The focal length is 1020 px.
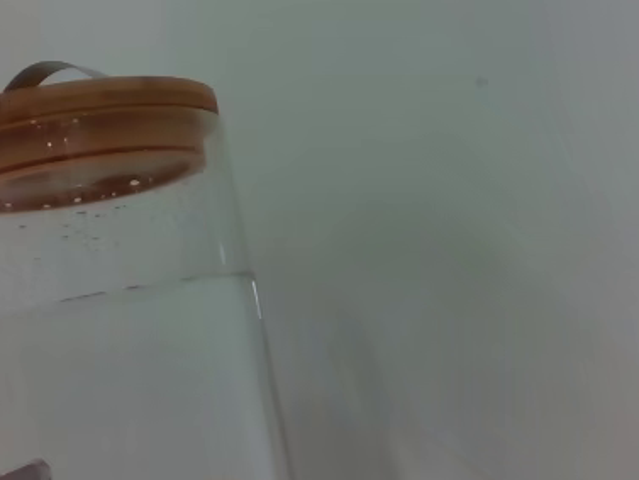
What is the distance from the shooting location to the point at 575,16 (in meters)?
0.508

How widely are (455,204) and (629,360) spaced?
12.0 cm

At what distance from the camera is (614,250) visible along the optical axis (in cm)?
50.6

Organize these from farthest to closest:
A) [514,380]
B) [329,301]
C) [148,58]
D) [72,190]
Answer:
[148,58]
[329,301]
[514,380]
[72,190]

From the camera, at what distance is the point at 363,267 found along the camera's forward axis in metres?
0.591

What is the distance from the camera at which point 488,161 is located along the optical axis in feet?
1.774

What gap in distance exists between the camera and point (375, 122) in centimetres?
57.9

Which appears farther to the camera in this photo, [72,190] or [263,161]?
[263,161]

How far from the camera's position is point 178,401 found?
0.449 m

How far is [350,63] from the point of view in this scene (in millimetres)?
586

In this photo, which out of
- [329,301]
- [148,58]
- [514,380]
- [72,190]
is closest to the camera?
[72,190]

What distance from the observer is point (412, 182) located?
1.864 ft

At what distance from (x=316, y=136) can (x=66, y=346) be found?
0.721 ft

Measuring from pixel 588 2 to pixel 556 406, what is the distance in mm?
204

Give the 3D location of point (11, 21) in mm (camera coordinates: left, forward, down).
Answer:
(225, 747, -160)

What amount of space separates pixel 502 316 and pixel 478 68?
13.2 centimetres

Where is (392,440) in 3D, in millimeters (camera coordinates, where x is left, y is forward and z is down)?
(-41, 589, 113)

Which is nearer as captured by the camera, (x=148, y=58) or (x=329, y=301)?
(x=329, y=301)

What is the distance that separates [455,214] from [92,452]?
0.228 metres

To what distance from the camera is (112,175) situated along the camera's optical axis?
452mm

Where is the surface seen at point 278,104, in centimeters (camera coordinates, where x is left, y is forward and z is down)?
(2.5, 61.6, -8.2)

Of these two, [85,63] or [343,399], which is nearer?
[343,399]
